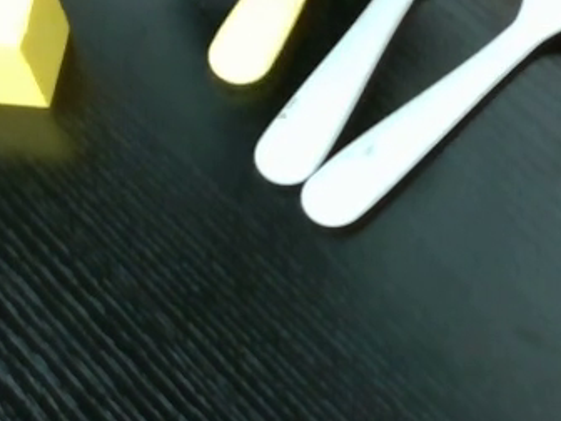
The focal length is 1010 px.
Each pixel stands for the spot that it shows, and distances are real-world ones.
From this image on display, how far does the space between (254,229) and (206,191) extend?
2.2 centimetres

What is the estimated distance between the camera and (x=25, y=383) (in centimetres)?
31.2

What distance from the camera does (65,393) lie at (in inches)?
12.19

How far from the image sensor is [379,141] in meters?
0.343

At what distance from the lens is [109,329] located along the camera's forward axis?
319 millimetres

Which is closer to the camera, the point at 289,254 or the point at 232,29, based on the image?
the point at 289,254

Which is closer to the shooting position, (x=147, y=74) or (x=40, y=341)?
(x=40, y=341)

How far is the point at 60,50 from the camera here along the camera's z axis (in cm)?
36.8

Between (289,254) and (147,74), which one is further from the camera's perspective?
(147,74)

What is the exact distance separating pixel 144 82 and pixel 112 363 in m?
0.105

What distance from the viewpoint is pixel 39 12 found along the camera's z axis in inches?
13.53

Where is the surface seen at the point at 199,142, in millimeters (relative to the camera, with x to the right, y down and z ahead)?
(-28, -23, 349)

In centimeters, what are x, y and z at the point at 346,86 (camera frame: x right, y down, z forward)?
(2.3, -4.3, 35.4)

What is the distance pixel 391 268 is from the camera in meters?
0.324

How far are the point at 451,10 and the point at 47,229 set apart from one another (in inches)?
6.39

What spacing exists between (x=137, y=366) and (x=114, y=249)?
4.2 cm

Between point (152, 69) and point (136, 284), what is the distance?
84mm

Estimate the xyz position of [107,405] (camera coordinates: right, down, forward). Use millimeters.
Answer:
(-53, 60, 307)

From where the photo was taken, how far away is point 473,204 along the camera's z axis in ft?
1.092

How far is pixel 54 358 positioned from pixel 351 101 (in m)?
0.132

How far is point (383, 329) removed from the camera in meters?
0.314
